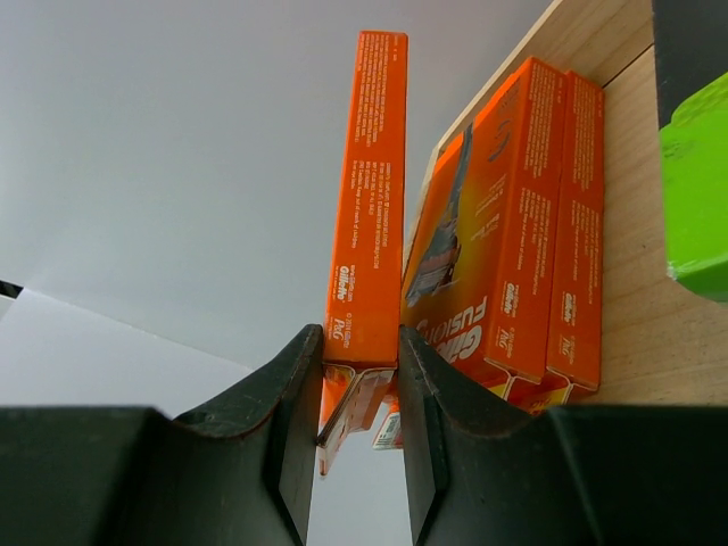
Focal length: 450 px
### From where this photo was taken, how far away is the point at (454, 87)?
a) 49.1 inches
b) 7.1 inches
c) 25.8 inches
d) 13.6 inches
d

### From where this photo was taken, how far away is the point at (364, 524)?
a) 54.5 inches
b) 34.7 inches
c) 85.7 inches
b

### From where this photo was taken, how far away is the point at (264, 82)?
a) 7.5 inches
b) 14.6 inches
b

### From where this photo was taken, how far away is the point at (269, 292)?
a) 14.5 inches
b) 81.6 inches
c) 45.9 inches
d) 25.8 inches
d

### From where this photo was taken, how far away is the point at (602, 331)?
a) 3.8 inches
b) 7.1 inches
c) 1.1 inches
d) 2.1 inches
b

